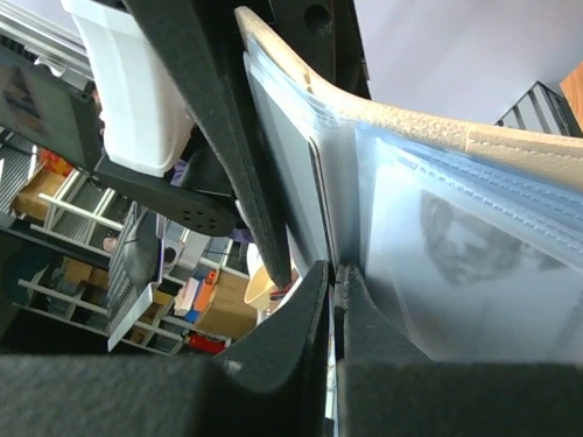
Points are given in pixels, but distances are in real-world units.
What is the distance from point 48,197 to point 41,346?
4.093 feet

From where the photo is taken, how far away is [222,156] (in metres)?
0.166

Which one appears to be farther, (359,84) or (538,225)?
(359,84)

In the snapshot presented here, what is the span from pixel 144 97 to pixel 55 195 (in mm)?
4280

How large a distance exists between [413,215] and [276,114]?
2.05 inches

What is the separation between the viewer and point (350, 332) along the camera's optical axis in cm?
9.1

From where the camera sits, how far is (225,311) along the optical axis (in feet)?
13.934

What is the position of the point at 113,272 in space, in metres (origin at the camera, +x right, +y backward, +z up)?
(-0.282, -0.854, -0.086)

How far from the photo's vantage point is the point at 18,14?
685 millimetres

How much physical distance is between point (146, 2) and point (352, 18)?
0.245ft

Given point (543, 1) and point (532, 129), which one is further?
point (532, 129)

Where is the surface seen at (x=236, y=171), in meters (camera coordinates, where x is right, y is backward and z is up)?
(-0.017, -0.165, 0.015)

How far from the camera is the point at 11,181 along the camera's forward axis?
4.364 meters

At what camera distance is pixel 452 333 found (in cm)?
11.9

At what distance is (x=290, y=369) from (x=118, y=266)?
0.765 meters

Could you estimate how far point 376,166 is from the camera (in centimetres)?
11.2

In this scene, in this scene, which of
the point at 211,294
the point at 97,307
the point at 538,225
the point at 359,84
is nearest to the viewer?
the point at 538,225

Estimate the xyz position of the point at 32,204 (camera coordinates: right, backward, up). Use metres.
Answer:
(-2.028, -4.255, 0.114)

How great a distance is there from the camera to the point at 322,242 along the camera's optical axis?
0.142 metres

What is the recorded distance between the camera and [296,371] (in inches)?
2.88

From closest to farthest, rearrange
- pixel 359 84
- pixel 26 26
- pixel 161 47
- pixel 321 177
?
pixel 321 177 < pixel 161 47 < pixel 359 84 < pixel 26 26

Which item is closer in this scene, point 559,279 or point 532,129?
point 559,279

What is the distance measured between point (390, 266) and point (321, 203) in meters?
0.024
